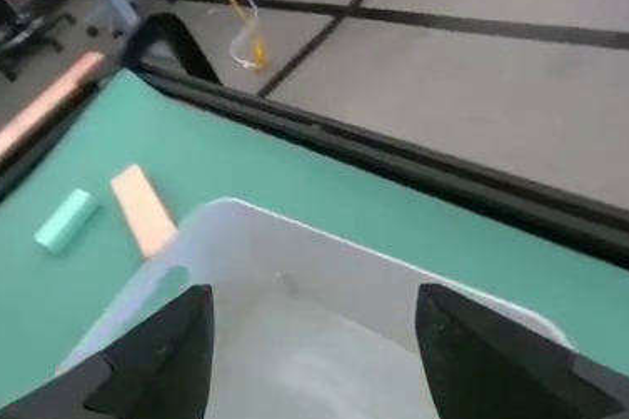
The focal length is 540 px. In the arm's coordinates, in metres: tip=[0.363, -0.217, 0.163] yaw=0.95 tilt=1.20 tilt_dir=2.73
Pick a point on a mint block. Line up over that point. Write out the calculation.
Mint block: pixel (67, 219)
Where the gripper would land: below the picture
Error right in the picture: about -0.271 m
Error up in the picture: about 0.261 m
Picture right, in the arm's axes = (cos(yaw), sin(yaw)) = (cos(0.95), sin(0.95)) = (0.582, 0.813)
Picture up, in the arm's axes = (-sin(yaw), cos(yaw)) = (-0.813, 0.582)
Move = error right * picture right + error up * picture up = -0.271 * (0.582, 0.813) + 0.261 * (-0.813, 0.582) = (-0.370, -0.068) m
New position = tip + move = (0.363, -0.217) + (-0.370, -0.068) = (-0.007, -0.285) m
Distance to move = sqrt((-0.370)^2 + (-0.068)^2) = 0.376 m
Lined up already (within 0.02 m)? 0.376 >= 0.02, so no
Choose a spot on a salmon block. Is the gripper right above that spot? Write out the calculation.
Salmon block: pixel (142, 211)
Where the gripper would land: below the picture
Error right in the picture: about -0.188 m
Error up in the picture: about 0.238 m
Picture right, in the arm's axes = (cos(yaw), sin(yaw)) = (cos(0.95), sin(0.95)) = (0.582, 0.813)
Picture up, in the arm's axes = (-sin(yaw), cos(yaw)) = (-0.813, 0.582)
Move = error right * picture right + error up * picture up = -0.188 * (0.582, 0.813) + 0.238 * (-0.813, 0.582) = (-0.303, -0.014) m
New position = tip + move = (0.363, -0.217) + (-0.303, -0.014) = (0.060, -0.231) m
Distance to move = sqrt((-0.303)^2 + (-0.014)^2) = 0.303 m
Lined up (within 0.02 m)? 0.303 >= 0.02, so no
